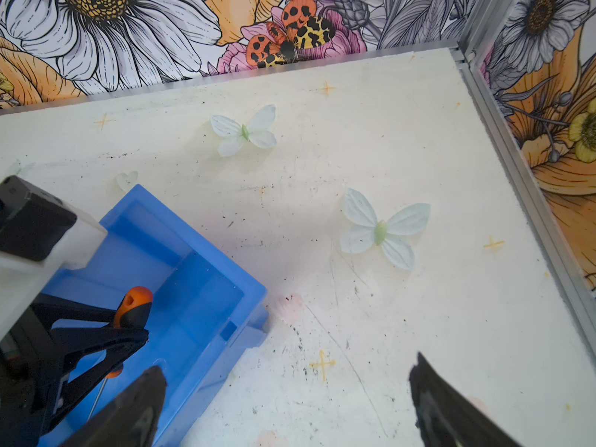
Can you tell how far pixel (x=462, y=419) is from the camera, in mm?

65 mm

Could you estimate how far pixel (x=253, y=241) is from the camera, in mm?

313 mm

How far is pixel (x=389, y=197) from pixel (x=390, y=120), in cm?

12.2 cm

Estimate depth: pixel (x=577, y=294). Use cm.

30.9 cm

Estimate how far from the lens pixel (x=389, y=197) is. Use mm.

327 mm

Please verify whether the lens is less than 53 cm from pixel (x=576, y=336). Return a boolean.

true

